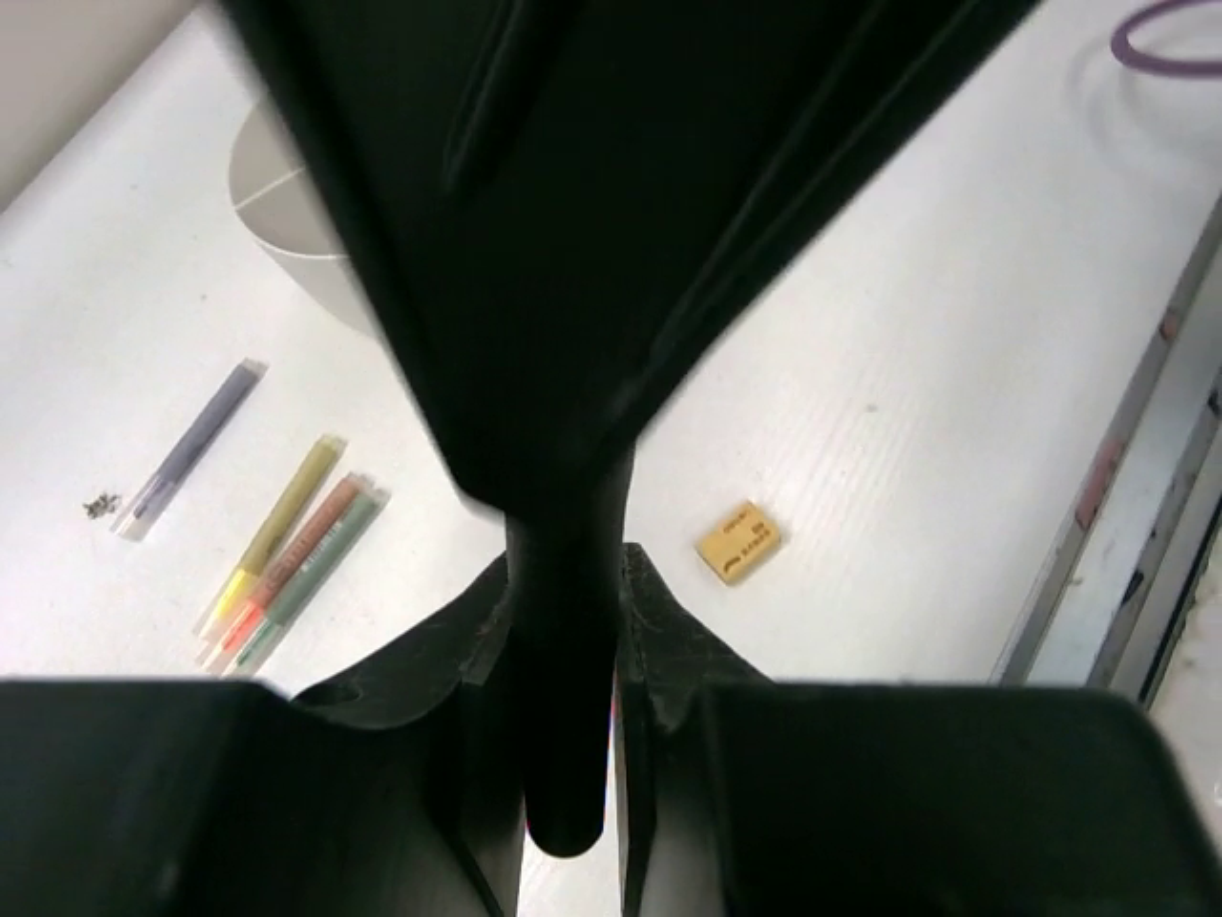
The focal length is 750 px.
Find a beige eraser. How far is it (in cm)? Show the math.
Pixel: (745, 535)
Endpoints: (711, 565), (768, 518)
Size in the image = sqrt((768 - 711)^2 + (565 - 518)^2) = 74 px
Physical size: about 3.3 cm
Distance from the camera = focal length * physical size / size in the image = 750 * 3.3 / 74 = 33.4 cm
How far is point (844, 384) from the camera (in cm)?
35.6
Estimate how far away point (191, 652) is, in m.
0.374
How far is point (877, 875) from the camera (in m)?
0.029
